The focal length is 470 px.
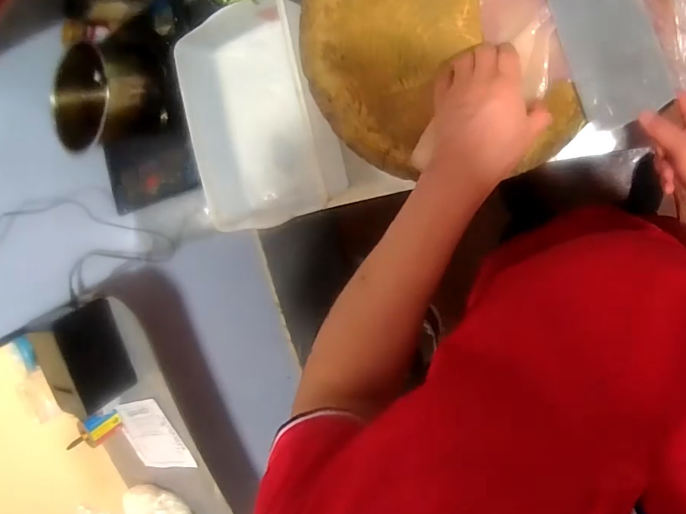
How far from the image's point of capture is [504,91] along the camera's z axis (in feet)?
1.29

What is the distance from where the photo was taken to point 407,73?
20.38 inches

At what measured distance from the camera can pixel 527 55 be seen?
1.428 ft

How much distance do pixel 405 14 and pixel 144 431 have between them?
2.729 feet

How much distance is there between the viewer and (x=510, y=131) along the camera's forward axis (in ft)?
1.29

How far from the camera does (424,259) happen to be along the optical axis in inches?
15.54

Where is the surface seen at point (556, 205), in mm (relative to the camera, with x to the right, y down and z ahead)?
(632, -158, 1284)

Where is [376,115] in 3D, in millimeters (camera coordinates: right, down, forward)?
(36, -169, 539)

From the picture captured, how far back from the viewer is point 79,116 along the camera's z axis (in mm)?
701

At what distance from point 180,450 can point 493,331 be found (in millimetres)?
673

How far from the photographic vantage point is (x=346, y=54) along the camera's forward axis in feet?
1.79

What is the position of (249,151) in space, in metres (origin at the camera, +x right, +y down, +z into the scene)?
(-0.160, -0.176, 0.765)

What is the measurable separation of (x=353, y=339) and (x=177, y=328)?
0.59 metres

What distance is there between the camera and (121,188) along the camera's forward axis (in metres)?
0.88

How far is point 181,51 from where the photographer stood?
0.70 m
